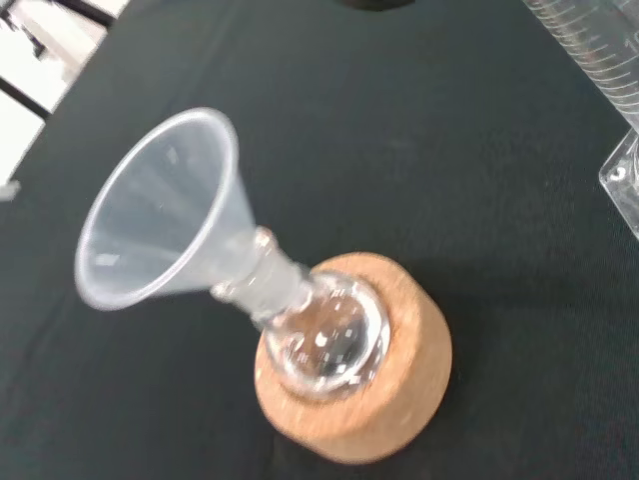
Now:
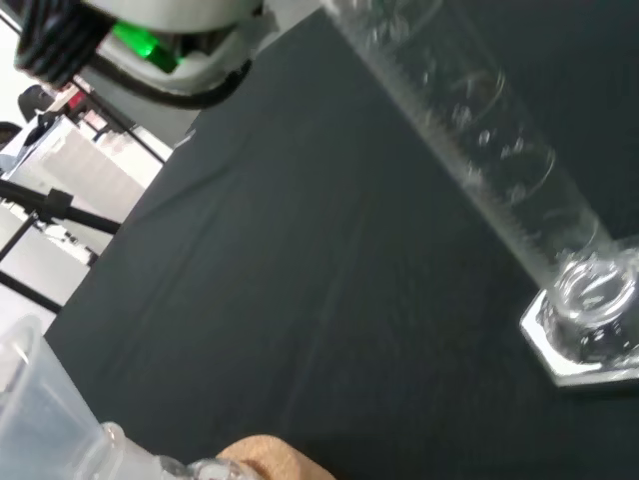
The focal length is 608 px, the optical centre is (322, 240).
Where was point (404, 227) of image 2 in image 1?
[494, 61]
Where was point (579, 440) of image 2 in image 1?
out of view
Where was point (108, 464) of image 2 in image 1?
[265, 265]
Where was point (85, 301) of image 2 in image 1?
[83, 104]
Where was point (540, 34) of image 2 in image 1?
out of view
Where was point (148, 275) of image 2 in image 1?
[162, 84]
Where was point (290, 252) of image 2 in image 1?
[347, 76]
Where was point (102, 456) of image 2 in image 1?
[261, 257]
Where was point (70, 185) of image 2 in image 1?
out of view
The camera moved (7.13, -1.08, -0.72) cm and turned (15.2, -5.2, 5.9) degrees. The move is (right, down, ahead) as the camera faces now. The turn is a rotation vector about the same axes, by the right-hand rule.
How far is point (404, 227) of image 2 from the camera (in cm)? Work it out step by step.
Match in image 1: (494, 61)
Lens distortion: small
Corrected for the turn = (494, 61) rotated by (-15.2, 5.2, -5.9) degrees = (535, 205)
Disparity in x = 535 − 404 = 131 px
Pixels from centre = 535 − 322 = 213 px
Depth = (focal length × move right − pixels from centre × move ahead) ÷ disparity = (608 × 7.13 − 213 × (-0.72)) ÷ 131 = (4335.04 − (-153.36)) ÷ 131 = 4488.4 ÷ 131 = 34.3 cm
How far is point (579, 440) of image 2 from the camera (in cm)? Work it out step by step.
Match in image 1: out of view, so can't triangulate
Depth by eye ≈ 19.7 cm
